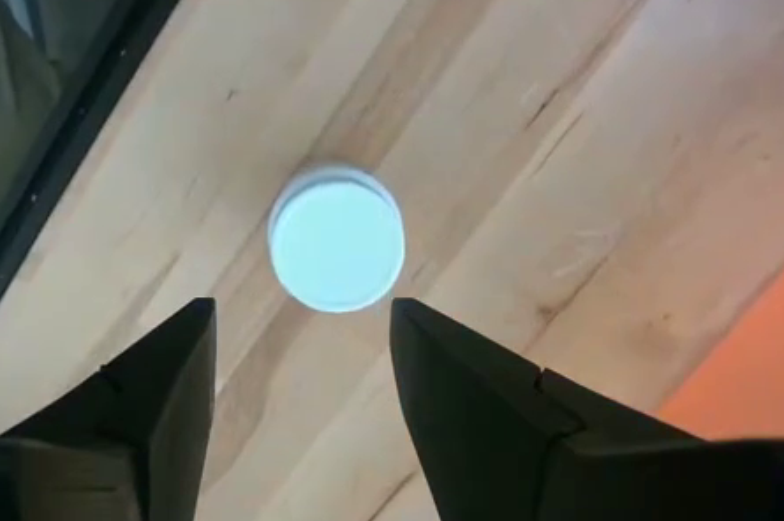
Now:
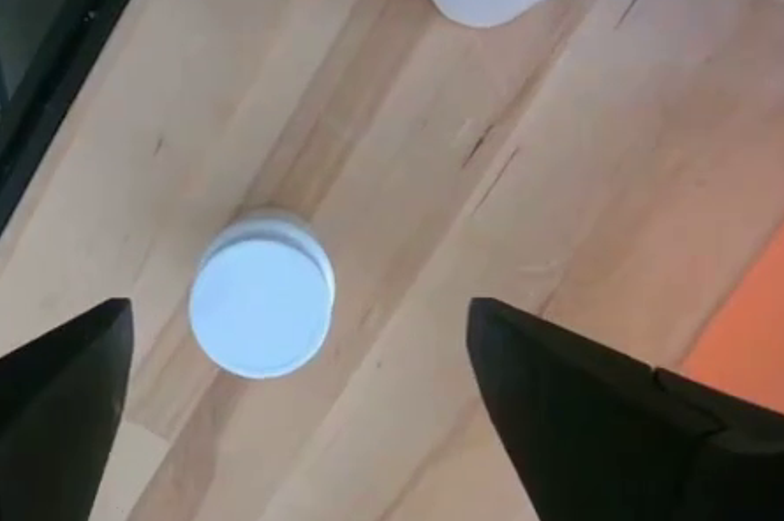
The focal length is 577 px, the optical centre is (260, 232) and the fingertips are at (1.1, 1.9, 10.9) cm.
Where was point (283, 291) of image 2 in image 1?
[361, 230]
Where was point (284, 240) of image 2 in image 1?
[363, 185]
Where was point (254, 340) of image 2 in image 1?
[332, 273]
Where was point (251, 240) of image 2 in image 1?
[330, 183]
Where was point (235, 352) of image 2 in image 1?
[313, 283]
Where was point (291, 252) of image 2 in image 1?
[372, 195]
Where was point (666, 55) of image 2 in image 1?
[740, 26]
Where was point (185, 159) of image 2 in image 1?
[254, 111]
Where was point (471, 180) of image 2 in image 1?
[532, 143]
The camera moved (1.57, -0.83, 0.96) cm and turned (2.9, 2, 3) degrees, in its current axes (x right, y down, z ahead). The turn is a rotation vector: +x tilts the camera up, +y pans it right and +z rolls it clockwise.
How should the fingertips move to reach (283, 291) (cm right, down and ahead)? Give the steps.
Same point in image 1: (361, 230)
Lens distortion: small
Corrected for the turn = (361, 230) rotated by (-2.9, -2, -3) degrees = (341, 254)
Disparity in x = 341 - 283 = 58 px
Pixels from centre = 341 - 260 = 81 px
Depth = (focal length * move right - pixels from centre * move ahead) / disparity = (577 * 1.57 - 81 * 0.96) / 58 = (905.89 - 77.76) / 58 = 828.13 / 58 = 14.3 cm
Right of the camera = (x - centre x) * depth / focal length = (283 - 260) * 14.3 / 577 = 0.6 cm
Down from the camera = (y - centre y) * depth / focal length = (291 - 232) * 14.3 / 577 = 1.5 cm
From the fingertips = (right, down, depth) - fingertips = (0.6, 1.5, 14.3) - (1.1, 1.9, 10.9) = (-0.5, -0.4, 3.4) cm
Is that point where the fingertips would close? no
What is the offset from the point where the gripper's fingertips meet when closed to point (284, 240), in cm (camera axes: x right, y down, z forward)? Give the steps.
Same point in image 1: (363, 185)
Lens distortion: small
Corrected for the turn = (363, 185) rotated by (-2.9, -2, -3) degrees = (340, 210)
Disparity in x = 340 - 284 = 56 px
Pixels from centre = 340 - 260 = 80 px
Depth = (focal length * move right - pixels from centre * move ahead) / disparity = (577 * 1.57 - 80 * 0.96) / 56 = (905.89 - 76.8) / 56 = 829.09 / 56 = 14.8 cm
Right of the camera = (x - centre x) * depth / focal length = (284 - 260) * 14.8 / 577 = 0.6 cm
Down from the camera = (y - centre y) * depth / focal length = (240 - 232) * 14.8 / 577 = 0.2 cm
From the fingertips = (right, down, depth) - fingertips = (0.6, 0.2, 14.8) - (1.1, 1.9, 10.9) = (-0.5, -1.7, 3.9) cm
Is that point where the fingertips would close? no
